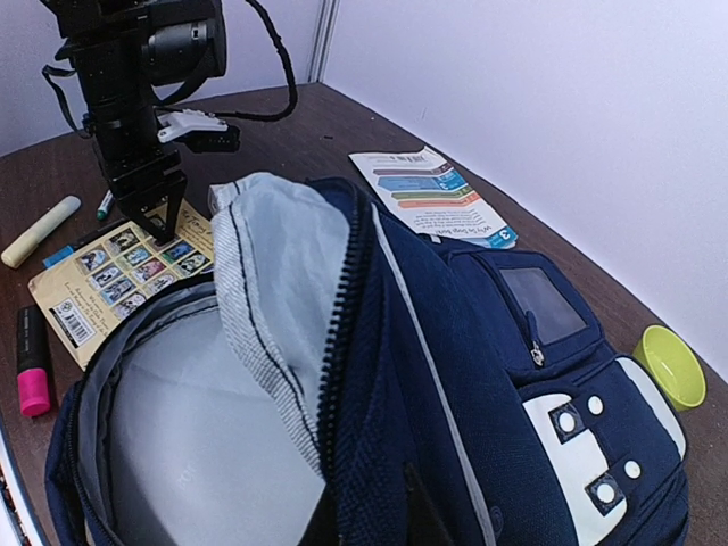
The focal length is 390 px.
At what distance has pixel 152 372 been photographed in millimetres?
203

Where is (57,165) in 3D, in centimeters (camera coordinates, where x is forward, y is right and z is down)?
(40.0, -43.4, -14.6)

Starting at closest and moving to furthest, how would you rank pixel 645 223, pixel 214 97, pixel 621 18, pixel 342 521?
pixel 342 521
pixel 621 18
pixel 645 223
pixel 214 97

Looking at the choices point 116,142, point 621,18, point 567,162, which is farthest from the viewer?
point 567,162

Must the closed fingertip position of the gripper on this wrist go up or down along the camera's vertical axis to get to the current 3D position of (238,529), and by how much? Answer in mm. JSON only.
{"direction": "down", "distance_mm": 85}

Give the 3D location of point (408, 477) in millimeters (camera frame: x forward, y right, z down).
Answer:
(80, 9, 48)

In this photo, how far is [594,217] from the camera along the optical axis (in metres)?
0.54

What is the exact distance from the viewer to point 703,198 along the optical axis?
40.0 cm

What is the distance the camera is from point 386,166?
1.821ft

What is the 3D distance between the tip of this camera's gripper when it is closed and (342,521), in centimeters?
2.9

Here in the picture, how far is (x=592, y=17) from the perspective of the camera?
0.41 meters

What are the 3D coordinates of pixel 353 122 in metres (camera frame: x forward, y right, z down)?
(0.664, -0.030, -0.268)

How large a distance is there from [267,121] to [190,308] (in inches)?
18.10

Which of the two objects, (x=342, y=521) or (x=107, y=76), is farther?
(x=107, y=76)

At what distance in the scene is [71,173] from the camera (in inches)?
15.57

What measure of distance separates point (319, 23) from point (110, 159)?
2.181ft

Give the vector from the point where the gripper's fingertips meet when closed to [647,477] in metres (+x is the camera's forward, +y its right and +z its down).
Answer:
(0.123, 0.214, 0.106)

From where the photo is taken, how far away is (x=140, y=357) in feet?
0.67

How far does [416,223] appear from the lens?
18.40 inches

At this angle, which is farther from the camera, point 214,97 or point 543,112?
point 214,97

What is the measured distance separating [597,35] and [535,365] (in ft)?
1.60

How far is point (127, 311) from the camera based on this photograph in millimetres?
283

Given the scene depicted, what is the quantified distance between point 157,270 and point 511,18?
2.010 feet

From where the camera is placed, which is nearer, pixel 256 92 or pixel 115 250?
pixel 115 250

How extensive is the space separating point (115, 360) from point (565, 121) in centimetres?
62.5

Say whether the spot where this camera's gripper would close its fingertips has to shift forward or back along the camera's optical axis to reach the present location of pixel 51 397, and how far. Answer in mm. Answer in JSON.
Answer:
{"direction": "forward", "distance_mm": 120}

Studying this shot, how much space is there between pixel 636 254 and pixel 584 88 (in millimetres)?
267
